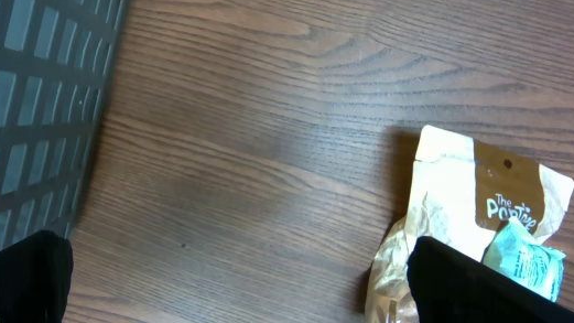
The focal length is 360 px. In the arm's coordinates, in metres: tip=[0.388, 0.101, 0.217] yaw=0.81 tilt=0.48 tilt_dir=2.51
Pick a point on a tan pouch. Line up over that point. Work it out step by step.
Tan pouch: pixel (480, 185)
Going straight down, the gripper lands at: (251, 168)
Error right in the image: about 0.167 m
Error up in the image: about -0.006 m
Image right, in the arm's axes = (cos(yaw), sin(yaw)) = (cos(0.81), sin(0.81)) = (0.689, 0.724)
Image up, in the arm's axes = (-sin(yaw), cos(yaw)) = (-0.724, 0.689)
Move = error right * image right + error up * image up = 0.167 * (0.689, 0.724) + (-0.006) * (-0.724, 0.689) = (0.119, 0.117) m
New position = tip + move = (0.388, 0.101) + (0.119, 0.117) = (0.507, 0.218) m
Distance to move = sqrt(0.119^2 + 0.117^2) = 0.167 m
Lined up before the move (within 0.02 m)? 0.167 >= 0.02, so no
